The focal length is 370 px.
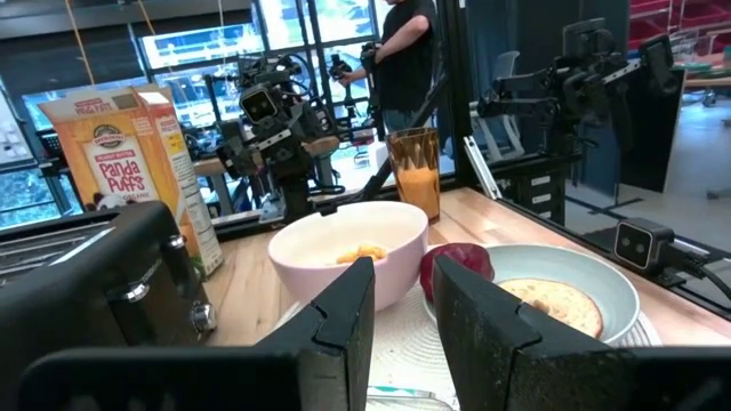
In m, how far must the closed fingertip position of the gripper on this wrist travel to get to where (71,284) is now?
0.237

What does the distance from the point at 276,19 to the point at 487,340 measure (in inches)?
179.46

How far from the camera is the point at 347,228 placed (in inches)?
19.79

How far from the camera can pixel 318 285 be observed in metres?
0.359

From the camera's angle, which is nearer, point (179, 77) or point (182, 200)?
point (182, 200)

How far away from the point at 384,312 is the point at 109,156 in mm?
451

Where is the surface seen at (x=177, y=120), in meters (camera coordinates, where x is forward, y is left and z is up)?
(0.554, 0.289, 0.134)

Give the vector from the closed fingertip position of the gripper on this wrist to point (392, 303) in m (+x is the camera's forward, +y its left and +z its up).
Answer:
(0.282, -0.014, -0.080)

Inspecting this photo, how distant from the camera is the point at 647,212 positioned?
2.590m

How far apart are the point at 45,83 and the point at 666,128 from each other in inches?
234.48

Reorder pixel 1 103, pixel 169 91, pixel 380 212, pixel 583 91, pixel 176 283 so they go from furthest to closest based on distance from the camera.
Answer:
1. pixel 1 103
2. pixel 583 91
3. pixel 169 91
4. pixel 380 212
5. pixel 176 283

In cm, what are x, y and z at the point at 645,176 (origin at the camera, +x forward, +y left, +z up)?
(296.9, -224.5, 26.8)

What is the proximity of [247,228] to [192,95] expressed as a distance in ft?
12.715

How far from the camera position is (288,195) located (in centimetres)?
74.2

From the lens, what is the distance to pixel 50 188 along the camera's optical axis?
13.088ft

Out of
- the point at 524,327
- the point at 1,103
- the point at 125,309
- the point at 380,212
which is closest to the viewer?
the point at 524,327

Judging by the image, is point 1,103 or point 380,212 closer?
point 380,212

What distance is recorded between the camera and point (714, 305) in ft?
1.123

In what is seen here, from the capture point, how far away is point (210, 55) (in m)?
4.077

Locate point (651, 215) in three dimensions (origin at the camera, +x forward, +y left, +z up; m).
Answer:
(2.538, -1.959, -0.040)

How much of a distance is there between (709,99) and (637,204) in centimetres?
143.7

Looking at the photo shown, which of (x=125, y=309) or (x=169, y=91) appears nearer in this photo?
(x=125, y=309)

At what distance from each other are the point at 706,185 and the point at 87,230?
3.646 m

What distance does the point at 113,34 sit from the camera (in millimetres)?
3986

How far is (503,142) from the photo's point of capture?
2.803m

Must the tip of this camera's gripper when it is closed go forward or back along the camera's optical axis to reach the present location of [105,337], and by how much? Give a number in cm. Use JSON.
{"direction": "forward", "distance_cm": 13.7}

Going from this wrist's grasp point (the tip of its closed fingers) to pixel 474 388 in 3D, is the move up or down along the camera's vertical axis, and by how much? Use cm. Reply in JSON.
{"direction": "down", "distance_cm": 1.8}
